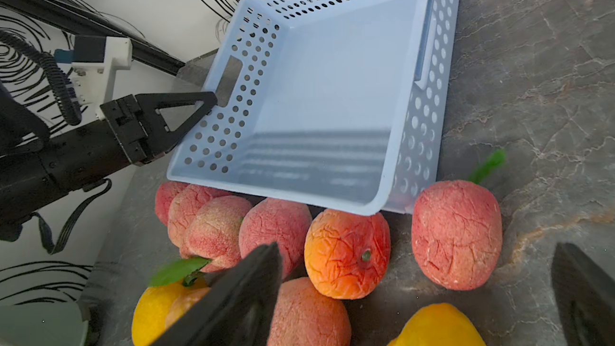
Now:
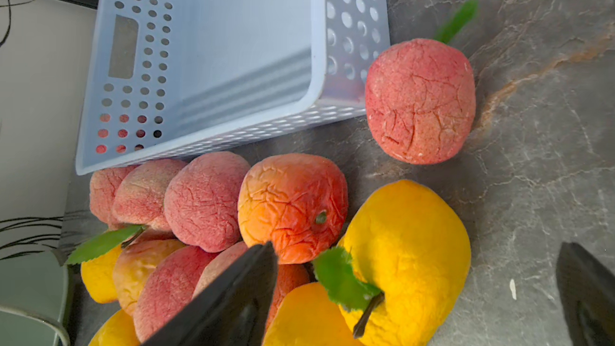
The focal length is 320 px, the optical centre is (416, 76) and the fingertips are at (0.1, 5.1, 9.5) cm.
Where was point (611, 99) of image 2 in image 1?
out of view
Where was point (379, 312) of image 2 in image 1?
out of view
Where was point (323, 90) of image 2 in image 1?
[386, 203]
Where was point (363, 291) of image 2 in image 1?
out of view
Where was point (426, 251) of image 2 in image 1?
out of view
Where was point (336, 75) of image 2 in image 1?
[395, 188]
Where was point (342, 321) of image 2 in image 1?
out of view
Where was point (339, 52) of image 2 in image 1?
[401, 169]
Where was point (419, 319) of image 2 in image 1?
out of view
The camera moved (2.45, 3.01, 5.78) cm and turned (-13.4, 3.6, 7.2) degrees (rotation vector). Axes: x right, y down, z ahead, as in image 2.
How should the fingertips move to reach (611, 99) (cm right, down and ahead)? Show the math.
Same point in image 1: out of view, so can't triangulate
Estimated depth ~ 16.0 cm
Right of the camera = (x - centre x) * depth / focal length = (611 - 416) * 16.0 / 320 = 9.8 cm
Down from the camera = (y - centre y) * depth / focal length = (99 - 76) * 16.0 / 320 = 1.1 cm
From the fingertips = (right, down, depth) - fingertips = (9.8, 1.1, 16.0) - (0.1, 5.1, 9.5) = (9.7, -4.0, 6.5) cm
Would the fingertips close on that exact spot? no
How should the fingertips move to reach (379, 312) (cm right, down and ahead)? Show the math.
Same point in image 1: out of view, so can't triangulate
Estimated depth ~ 14.3 cm
Right of the camera ~ -1.6 cm
Down from the camera ~ 9.9 cm
From the fingertips = (right, down, depth) - fingertips = (-1.6, 9.9, 14.3) - (0.1, 5.1, 9.5) = (-1.7, 4.8, 4.8) cm
Would the fingertips close on that exact spot? no
